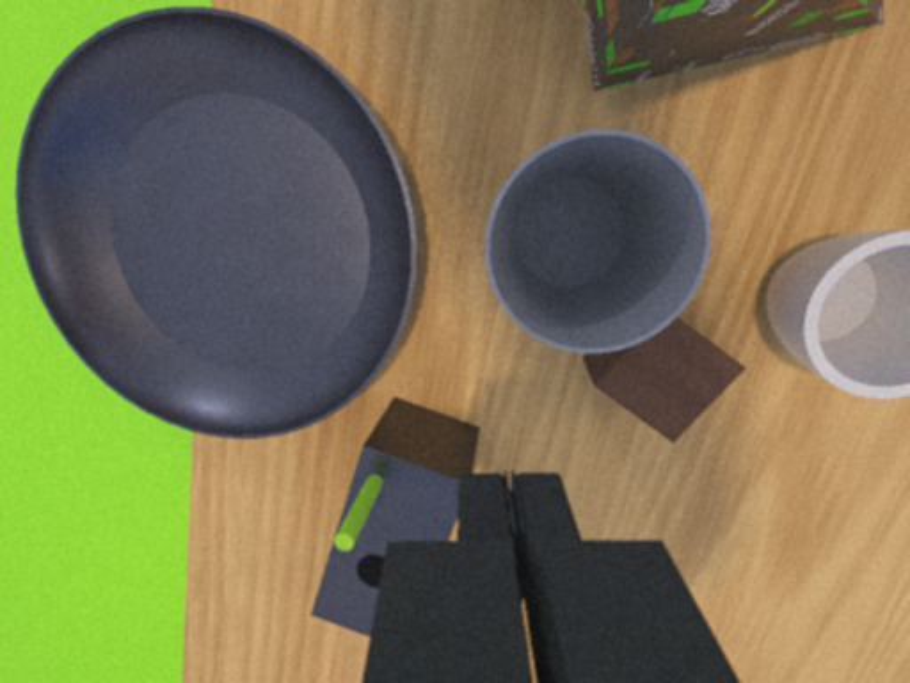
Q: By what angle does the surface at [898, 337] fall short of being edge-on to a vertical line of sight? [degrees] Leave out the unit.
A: 10
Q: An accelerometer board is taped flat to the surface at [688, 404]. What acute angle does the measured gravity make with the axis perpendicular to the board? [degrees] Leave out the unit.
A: 0
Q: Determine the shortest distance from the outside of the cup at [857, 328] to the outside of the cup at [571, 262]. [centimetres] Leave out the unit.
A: 4
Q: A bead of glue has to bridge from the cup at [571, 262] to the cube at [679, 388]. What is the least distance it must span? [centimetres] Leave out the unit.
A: 1
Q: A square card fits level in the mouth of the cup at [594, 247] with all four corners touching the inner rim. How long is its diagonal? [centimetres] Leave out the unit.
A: 5
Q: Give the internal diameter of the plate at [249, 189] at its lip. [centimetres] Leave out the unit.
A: 16
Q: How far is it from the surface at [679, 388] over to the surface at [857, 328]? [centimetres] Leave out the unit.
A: 8
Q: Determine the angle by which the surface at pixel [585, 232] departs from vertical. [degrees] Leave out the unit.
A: 90
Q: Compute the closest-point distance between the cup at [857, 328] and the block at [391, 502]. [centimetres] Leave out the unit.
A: 11
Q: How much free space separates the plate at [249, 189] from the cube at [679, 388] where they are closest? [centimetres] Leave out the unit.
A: 7
